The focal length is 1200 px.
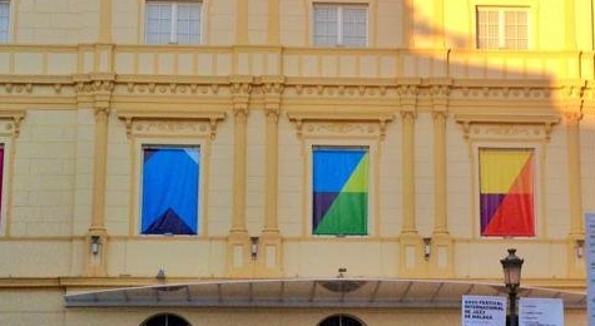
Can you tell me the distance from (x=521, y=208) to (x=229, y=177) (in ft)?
24.5

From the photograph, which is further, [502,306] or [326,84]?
[326,84]

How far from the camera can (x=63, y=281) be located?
96.1 feet

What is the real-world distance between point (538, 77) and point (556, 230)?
400 cm

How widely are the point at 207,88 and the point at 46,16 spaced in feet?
15.0

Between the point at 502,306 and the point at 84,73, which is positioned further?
the point at 84,73

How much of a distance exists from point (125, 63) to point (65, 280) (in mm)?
5718

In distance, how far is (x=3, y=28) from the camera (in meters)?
31.2

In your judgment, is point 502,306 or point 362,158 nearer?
point 502,306

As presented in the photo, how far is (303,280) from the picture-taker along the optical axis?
89.8 feet

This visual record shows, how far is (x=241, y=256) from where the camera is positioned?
97.3 feet

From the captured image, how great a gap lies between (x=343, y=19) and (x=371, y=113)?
8.96 feet

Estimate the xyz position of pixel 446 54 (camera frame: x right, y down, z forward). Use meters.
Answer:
(3.85, -2.80, 30.82)

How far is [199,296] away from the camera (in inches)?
1142

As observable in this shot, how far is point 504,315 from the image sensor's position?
21835 millimetres

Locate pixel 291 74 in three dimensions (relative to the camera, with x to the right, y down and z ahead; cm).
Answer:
(-16, -227, 3076)

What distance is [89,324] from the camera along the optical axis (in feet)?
96.2

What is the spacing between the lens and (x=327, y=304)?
2936cm

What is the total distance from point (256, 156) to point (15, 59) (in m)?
6.62

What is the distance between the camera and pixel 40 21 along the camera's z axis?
31.1m

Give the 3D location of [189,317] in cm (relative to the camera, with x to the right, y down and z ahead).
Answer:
(-264, 379, 2942)
